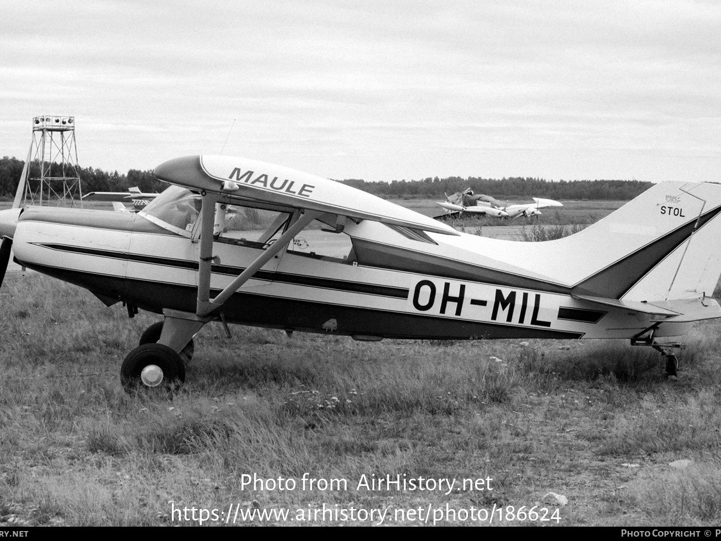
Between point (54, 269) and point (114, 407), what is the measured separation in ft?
5.95

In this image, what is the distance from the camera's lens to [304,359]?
363 inches

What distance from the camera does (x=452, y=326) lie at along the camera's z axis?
26.0ft

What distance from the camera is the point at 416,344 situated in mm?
10486

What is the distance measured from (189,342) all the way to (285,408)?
2218 mm

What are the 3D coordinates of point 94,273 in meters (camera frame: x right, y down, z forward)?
(-2.87, 0.03, 7.78)

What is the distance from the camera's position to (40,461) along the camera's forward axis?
18.5 feet

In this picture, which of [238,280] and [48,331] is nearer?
[238,280]

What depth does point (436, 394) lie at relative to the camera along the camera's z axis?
7194mm

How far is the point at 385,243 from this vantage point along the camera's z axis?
307 inches

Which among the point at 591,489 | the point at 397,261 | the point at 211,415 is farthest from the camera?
the point at 397,261

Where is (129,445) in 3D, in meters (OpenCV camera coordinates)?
(-1.90, 1.43, 5.91)

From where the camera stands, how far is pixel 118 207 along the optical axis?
12.8 m

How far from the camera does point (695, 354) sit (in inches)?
354

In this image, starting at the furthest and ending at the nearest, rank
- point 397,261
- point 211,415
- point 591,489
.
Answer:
1. point 397,261
2. point 211,415
3. point 591,489

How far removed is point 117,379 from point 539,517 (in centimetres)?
529

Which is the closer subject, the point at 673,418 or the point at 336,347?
the point at 673,418

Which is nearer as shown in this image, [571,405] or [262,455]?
[262,455]

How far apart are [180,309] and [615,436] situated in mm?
4583

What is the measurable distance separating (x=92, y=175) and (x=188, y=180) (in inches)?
2297

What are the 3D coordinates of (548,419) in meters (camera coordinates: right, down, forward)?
(1.78, 1.41, 6.80)

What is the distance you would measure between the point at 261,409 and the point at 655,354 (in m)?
5.01

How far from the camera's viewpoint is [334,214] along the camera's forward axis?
24.1 feet
